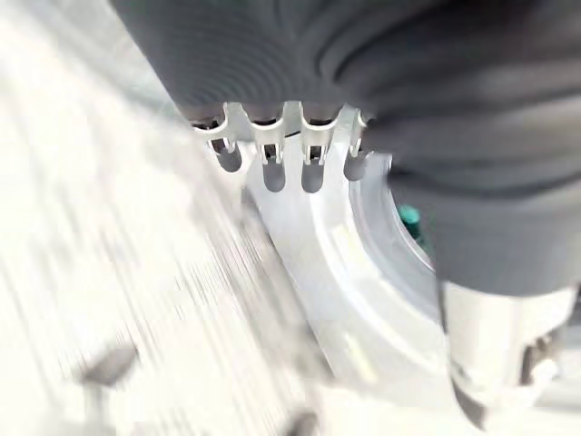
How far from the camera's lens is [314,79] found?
7.3 centimetres

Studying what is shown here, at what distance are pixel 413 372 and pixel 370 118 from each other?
44.3 centimetres

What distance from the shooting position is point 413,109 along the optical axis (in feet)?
0.186

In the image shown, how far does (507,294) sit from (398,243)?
33.8 centimetres

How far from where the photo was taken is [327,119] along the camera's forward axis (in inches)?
5.10

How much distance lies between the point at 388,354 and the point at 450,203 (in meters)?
0.440

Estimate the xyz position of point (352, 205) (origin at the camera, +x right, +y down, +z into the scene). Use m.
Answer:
(0.080, -0.042, 0.404)

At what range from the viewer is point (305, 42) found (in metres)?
0.060

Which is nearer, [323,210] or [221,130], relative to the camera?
[221,130]

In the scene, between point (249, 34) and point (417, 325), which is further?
point (417, 325)

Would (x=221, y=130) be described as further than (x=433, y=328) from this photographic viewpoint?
No

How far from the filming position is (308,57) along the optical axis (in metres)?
0.065

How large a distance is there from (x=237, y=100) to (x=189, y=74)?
16mm

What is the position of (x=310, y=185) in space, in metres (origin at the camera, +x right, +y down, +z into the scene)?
(0.010, -0.034, 0.197)

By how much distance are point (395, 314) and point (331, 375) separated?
0.812 ft

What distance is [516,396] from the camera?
0.275ft

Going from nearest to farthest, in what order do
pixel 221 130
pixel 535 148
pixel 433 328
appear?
pixel 535 148 → pixel 221 130 → pixel 433 328

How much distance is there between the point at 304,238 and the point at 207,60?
44.4 centimetres

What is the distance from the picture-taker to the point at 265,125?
0.138 meters

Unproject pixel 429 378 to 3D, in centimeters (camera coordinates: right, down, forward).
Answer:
(18.6, 20.0, 39.8)

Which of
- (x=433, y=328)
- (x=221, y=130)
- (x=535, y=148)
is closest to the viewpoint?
(x=535, y=148)

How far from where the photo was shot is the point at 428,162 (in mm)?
60

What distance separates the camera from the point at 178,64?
0.243ft
